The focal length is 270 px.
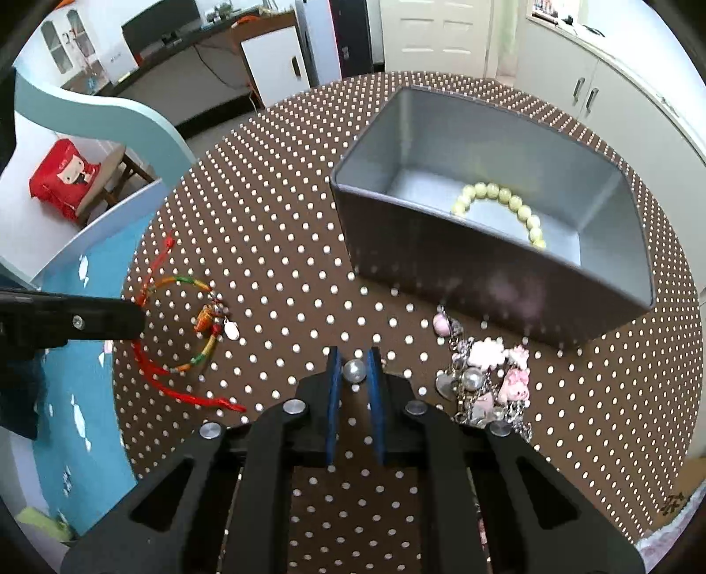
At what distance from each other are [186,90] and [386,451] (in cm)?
224.5

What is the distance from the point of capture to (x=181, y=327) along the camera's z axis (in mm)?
185

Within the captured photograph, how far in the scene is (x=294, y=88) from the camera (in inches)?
45.04

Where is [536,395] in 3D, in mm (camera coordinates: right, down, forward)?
(117, 70, 137)

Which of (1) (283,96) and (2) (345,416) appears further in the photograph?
(1) (283,96)

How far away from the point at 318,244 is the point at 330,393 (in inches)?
5.21

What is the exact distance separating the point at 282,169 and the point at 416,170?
0.411ft

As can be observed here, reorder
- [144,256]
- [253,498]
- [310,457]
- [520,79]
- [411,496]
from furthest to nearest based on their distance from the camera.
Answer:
[520,79] → [144,256] → [411,496] → [310,457] → [253,498]

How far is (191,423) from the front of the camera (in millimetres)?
154

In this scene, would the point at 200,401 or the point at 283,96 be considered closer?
the point at 200,401

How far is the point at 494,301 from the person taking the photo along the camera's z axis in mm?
137

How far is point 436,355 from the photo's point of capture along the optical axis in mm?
158

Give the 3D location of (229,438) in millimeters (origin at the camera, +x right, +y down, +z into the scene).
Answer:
(-35, 43, 63)

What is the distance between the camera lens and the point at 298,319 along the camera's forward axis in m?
0.178

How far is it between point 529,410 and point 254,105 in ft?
7.106

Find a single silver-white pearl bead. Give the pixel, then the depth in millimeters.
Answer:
[354,370], 153 millimeters

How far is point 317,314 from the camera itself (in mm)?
178

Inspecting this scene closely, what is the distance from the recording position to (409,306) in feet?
0.564
